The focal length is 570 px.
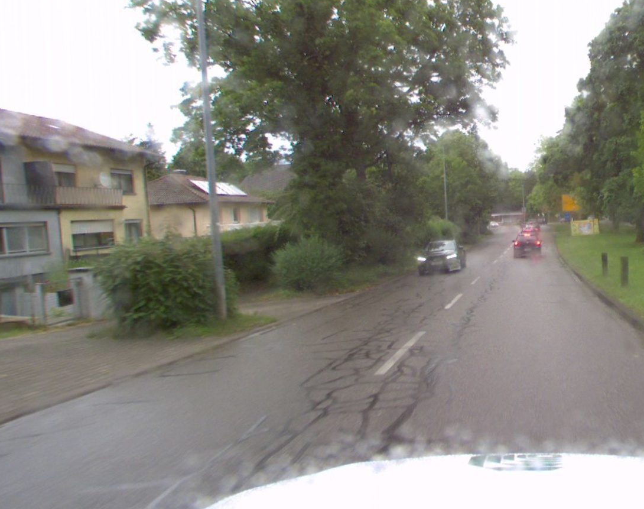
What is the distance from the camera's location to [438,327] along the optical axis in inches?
377

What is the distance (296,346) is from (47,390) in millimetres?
2983

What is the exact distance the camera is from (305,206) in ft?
65.7

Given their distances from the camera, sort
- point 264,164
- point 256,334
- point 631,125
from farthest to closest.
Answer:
point 631,125 → point 264,164 → point 256,334

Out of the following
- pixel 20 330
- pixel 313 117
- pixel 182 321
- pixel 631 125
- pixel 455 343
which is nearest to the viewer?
pixel 455 343

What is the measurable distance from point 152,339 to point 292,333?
7.79ft

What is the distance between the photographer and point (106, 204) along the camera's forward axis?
36597 millimetres

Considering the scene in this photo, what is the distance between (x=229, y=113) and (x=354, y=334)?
987cm

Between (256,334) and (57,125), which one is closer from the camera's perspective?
(256,334)

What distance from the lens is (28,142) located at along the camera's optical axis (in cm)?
3195

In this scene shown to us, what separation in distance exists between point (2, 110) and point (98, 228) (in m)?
9.20

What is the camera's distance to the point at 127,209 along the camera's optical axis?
3828 cm

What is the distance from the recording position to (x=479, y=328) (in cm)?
917

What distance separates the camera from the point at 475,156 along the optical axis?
2408 inches

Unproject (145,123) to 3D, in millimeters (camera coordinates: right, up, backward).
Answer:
(-18571, 14975, -75329)

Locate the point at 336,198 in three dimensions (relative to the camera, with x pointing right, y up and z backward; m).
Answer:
(0.65, 1.83, -19.90)

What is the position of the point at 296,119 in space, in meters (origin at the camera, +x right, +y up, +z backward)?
(-0.60, 4.33, -19.67)

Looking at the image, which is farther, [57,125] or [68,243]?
[57,125]

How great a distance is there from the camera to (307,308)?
14874 mm

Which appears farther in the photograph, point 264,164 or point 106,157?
point 106,157

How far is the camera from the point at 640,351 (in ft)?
21.0

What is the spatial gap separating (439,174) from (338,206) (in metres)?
38.6

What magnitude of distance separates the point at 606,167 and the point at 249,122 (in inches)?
966
